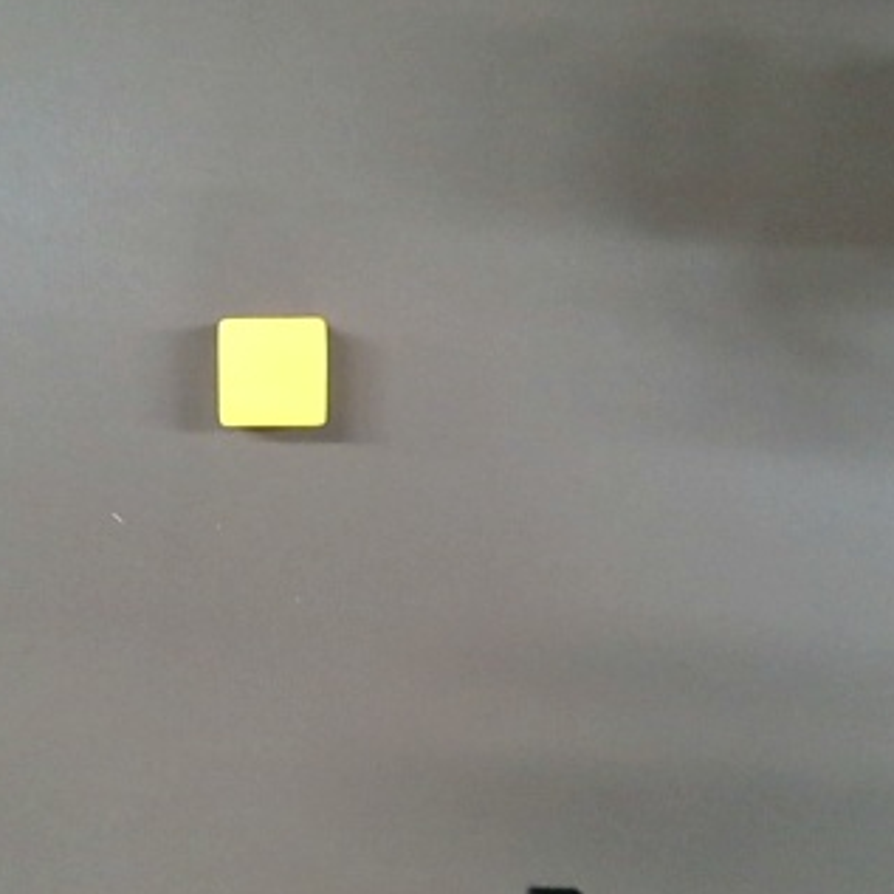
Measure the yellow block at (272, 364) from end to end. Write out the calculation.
Physical span ~ 4.9 cm
Endpoints: (272, 320), (272, 427)
Span in the image = 427 - 320 = 107 px
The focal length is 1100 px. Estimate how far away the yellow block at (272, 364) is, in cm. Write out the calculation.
Distance = focal length * physical span / span in the image = 1100 * 4.9 / 107 = 50.4 cm
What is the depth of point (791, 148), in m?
0.54
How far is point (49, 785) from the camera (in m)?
0.59
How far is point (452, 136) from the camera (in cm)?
53.7
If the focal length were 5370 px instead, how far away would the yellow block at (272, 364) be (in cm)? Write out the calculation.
Distance = focal length * physical span / span in the image = 5370 * 4.9 / 107 = 245.9 cm
